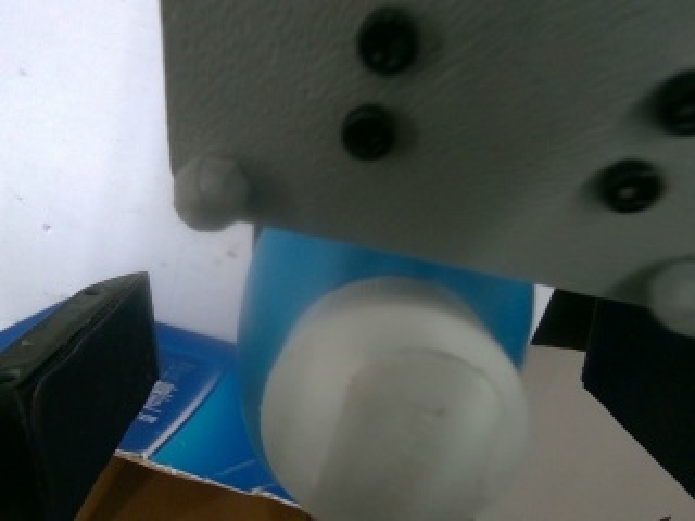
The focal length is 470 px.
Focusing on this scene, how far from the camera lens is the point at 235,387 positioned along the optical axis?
13.13 inches

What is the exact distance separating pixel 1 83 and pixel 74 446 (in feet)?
1.269

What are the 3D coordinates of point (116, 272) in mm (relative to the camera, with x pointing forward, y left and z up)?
(386, 195, -10)

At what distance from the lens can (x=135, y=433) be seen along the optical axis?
257mm

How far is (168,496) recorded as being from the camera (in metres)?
0.336

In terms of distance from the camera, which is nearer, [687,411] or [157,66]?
[687,411]

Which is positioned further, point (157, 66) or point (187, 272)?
point (187, 272)

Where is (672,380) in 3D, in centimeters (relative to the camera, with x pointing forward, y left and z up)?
(9.2, -6.1, -2.3)

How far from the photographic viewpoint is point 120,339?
9.8 centimetres

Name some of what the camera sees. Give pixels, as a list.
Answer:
- white cap [394, 400]

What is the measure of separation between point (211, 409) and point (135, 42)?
10.72 inches

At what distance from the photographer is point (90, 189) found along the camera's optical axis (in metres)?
0.369

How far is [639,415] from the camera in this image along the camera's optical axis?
0.101 metres

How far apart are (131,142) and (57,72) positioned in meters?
0.075

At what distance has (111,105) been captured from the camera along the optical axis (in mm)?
353

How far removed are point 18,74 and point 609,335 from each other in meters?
0.425

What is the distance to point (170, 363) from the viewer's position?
0.337 meters

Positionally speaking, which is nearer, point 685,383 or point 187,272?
point 685,383
